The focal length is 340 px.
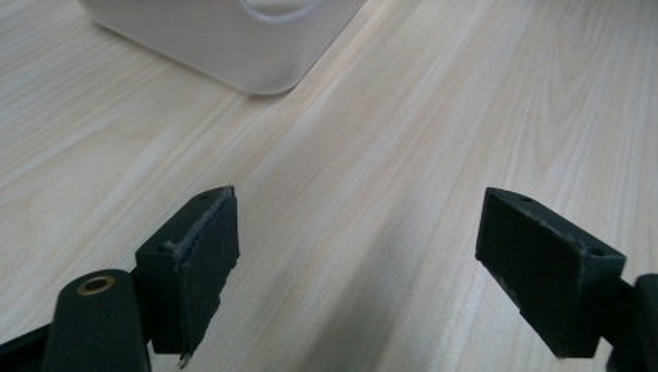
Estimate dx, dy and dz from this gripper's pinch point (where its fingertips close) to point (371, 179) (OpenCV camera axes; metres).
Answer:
(0.010, -0.011, 0.045)

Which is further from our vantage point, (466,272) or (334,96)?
(334,96)

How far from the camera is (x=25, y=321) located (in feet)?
0.373

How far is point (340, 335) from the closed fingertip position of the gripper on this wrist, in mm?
49

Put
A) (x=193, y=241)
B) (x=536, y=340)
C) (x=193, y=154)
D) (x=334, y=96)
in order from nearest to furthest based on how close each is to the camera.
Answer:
(x=193, y=241), (x=536, y=340), (x=193, y=154), (x=334, y=96)

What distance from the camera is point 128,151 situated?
0.495ft

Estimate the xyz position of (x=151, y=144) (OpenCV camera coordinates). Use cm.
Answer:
(-8.2, -1.9, 15.4)

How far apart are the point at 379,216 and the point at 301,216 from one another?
34mm

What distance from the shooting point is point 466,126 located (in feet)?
0.599

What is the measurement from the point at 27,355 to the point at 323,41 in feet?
0.567

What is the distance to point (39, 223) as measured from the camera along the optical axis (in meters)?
0.131

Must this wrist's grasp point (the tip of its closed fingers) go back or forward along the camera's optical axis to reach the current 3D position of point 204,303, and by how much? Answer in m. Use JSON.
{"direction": "back", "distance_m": 0.041}

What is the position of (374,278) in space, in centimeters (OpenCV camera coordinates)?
(1.8, 3.7, 13.6)

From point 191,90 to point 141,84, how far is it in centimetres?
2.5

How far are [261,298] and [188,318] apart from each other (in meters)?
0.064

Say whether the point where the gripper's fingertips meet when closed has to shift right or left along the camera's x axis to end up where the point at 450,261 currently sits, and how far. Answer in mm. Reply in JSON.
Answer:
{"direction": "right", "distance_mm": 42}

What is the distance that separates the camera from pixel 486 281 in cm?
14.0

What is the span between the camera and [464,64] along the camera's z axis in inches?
8.21

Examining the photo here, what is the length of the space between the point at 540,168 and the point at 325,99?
0.118 metres

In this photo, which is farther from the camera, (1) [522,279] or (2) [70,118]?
(2) [70,118]

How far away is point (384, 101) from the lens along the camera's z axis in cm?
18.4

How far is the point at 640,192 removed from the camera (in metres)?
0.173

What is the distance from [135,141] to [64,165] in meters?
0.029

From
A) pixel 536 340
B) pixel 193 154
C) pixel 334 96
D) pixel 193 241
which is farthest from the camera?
pixel 334 96

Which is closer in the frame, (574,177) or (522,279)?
(522,279)

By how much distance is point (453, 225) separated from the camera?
151 mm

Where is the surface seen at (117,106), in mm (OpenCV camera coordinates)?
(-103, -39, 162)
